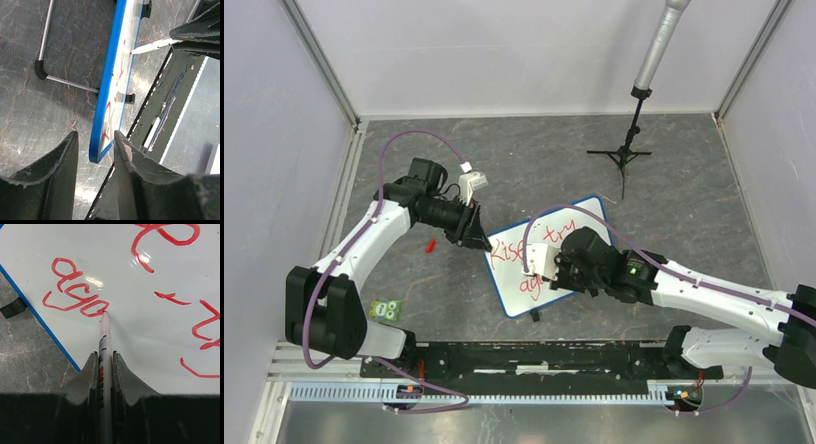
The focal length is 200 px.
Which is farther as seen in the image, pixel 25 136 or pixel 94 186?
pixel 94 186

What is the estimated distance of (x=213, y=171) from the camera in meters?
0.577

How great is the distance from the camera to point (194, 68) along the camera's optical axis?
489 millimetres

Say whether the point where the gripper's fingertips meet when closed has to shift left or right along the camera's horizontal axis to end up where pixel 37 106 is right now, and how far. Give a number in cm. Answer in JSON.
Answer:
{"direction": "left", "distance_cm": 8.5}

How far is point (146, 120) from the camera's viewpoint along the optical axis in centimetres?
40.1

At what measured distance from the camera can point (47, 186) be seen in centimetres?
5.4

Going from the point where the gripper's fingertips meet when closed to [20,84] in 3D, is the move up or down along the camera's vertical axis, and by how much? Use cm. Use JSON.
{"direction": "up", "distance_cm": 5.1}

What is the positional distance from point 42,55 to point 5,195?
0.244m

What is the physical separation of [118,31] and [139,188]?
98mm

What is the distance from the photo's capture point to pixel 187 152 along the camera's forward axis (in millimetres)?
514

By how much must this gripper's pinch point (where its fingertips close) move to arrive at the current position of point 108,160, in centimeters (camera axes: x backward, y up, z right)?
(-19.9, -6.9, 0.8)

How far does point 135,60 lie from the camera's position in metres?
0.363

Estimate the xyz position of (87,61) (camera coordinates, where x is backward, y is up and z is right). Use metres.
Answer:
(-0.300, 0.073, -0.034)

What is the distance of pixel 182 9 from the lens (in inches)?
17.32

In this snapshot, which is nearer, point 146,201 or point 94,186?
point 146,201

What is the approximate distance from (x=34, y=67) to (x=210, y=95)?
19.18 inches

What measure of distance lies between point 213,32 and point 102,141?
16.4 centimetres

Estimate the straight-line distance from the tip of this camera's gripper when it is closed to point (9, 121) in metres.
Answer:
0.143

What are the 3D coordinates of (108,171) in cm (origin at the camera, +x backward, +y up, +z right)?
(-35.4, -11.1, -0.3)

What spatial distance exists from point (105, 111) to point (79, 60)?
0.186 meters

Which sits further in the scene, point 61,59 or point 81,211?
point 81,211

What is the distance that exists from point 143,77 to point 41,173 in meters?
0.333

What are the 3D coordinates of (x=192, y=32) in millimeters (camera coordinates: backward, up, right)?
(-218, 84, 89)

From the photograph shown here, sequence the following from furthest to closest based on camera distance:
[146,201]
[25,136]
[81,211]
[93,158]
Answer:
1. [81,211]
2. [25,136]
3. [93,158]
4. [146,201]

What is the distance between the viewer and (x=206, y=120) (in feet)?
1.832

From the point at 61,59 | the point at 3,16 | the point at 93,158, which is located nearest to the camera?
the point at 93,158

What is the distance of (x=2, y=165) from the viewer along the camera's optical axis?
236mm
